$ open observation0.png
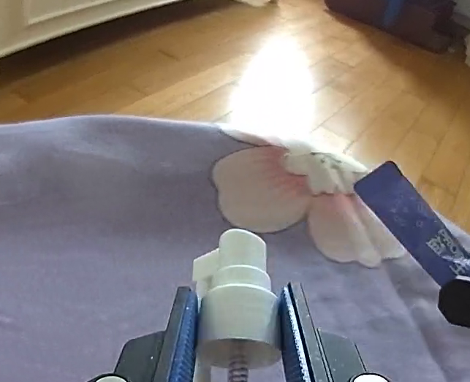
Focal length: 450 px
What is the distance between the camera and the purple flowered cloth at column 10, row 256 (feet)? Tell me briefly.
Looks like 0.7 feet.

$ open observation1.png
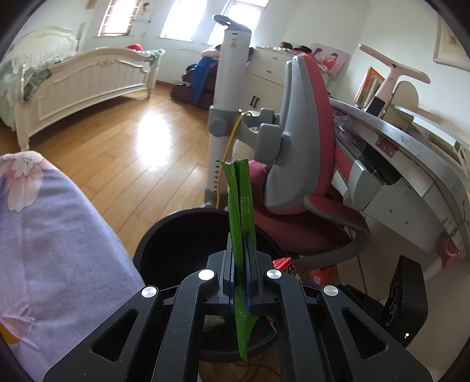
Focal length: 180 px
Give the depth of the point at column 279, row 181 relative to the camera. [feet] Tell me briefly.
1.4 feet from the camera.

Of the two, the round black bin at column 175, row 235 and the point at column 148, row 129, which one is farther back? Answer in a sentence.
The point at column 148, row 129 is more distant.

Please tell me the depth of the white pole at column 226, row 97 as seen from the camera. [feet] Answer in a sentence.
That's 1.4 feet.

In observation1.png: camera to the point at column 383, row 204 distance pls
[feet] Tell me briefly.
About 0.6 feet.

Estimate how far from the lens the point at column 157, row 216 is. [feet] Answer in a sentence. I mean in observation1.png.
I'd say 2.6 feet.

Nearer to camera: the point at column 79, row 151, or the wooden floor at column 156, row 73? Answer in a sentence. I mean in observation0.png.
The point at column 79, row 151 is closer.

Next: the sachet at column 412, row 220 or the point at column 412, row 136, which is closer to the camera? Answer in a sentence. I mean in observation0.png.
Pretty sure it's the sachet at column 412, row 220.

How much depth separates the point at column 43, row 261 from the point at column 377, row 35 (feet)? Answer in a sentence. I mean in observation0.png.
I'd say 6.8 feet.

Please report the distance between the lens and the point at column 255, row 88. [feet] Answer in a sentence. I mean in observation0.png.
The point at column 255, row 88 sits about 5.1 feet away.

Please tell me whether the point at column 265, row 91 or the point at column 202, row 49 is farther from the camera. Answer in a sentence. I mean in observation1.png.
The point at column 202, row 49 is the more distant one.

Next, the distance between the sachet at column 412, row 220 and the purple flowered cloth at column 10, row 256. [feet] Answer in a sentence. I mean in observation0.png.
They're about 0.6 feet apart.

